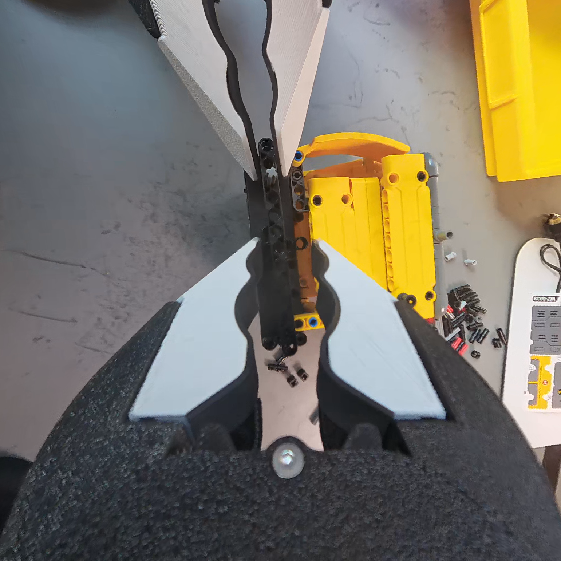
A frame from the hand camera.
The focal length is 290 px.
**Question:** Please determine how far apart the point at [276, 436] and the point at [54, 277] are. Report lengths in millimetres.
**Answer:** about 202 millimetres

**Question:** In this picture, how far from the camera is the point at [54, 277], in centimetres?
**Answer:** about 20 centimetres

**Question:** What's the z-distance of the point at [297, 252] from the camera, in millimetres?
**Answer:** about 160 millimetres

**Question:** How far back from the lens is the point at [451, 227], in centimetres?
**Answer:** about 27 centimetres

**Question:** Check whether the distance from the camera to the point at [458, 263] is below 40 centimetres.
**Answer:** yes

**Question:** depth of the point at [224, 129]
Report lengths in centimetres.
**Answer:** about 13 centimetres

